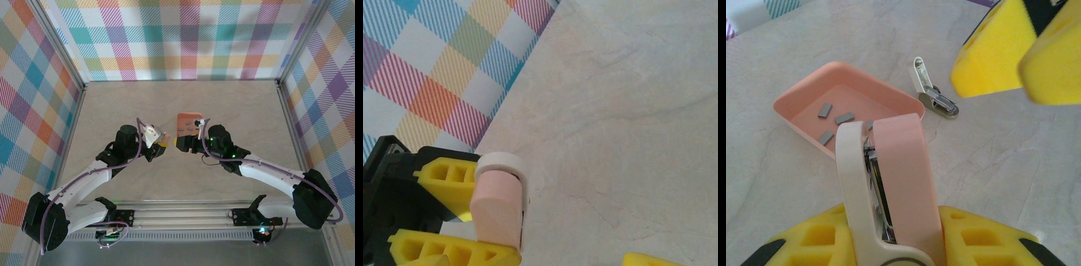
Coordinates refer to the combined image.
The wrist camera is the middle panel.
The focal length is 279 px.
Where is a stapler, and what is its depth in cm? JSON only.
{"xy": [499, 205], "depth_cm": 12.2}
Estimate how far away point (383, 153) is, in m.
0.18
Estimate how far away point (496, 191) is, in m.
0.12
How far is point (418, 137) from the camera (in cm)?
63.7
